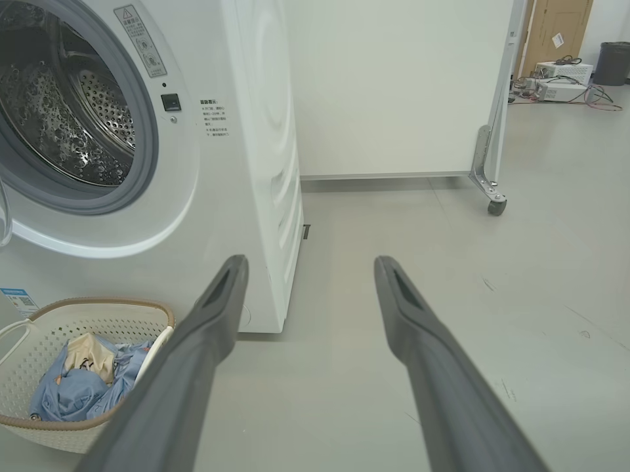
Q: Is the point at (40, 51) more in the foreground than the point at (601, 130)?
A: Yes.
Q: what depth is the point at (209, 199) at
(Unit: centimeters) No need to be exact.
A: 45
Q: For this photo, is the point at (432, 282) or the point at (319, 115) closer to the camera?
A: point at (432, 282)
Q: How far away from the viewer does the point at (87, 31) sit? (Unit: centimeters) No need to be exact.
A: 37
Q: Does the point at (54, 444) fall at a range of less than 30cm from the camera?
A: No.
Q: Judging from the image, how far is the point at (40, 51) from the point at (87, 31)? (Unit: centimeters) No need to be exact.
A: 40
